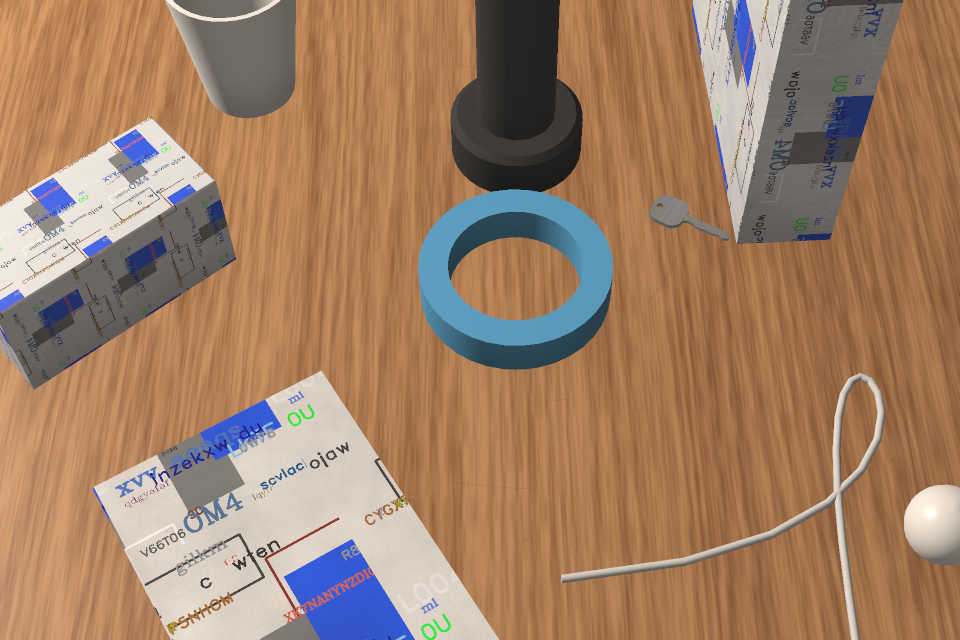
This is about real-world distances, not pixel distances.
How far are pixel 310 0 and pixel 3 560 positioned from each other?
42.8 centimetres

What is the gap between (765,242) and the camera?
2.712ft

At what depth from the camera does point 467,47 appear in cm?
92.2

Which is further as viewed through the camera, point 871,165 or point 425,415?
point 871,165

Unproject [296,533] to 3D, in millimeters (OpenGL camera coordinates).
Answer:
(-93, -108, -713)

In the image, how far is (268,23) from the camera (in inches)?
32.35

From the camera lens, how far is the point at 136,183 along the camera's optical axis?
767 millimetres

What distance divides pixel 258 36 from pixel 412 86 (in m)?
0.117

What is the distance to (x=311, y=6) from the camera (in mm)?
946

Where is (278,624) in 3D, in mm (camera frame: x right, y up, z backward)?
(-98, -148, -686)

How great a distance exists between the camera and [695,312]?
800 mm

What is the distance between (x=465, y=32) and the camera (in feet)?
3.052

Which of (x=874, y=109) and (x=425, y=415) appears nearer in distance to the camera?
(x=425, y=415)

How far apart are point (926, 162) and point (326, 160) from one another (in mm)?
366

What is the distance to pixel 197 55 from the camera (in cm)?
84.6

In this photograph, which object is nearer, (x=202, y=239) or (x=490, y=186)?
(x=202, y=239)

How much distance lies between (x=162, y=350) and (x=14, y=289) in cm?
9.4

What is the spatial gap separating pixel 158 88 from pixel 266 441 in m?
0.283

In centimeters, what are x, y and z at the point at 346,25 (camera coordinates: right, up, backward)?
(-8.8, 19.5, -93.5)

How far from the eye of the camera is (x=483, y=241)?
32.61 inches

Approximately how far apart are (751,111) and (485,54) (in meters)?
0.149
